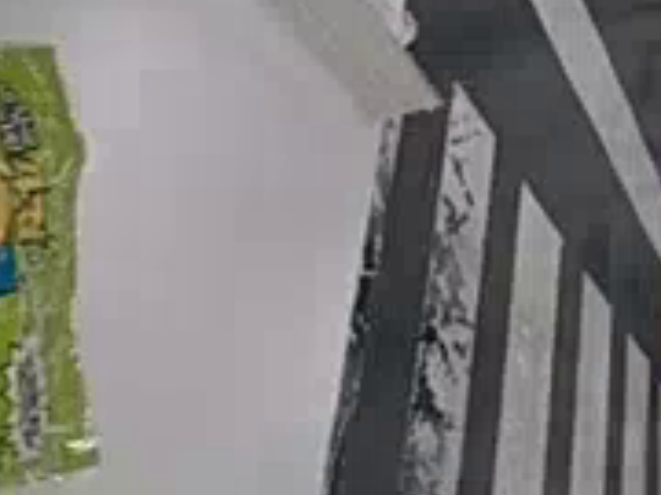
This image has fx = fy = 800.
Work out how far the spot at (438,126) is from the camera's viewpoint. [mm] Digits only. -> 2715
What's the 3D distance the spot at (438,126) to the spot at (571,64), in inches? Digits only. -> 69.2
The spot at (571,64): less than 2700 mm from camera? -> No.
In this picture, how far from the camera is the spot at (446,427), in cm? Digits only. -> 264.3
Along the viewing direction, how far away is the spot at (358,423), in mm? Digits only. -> 2153
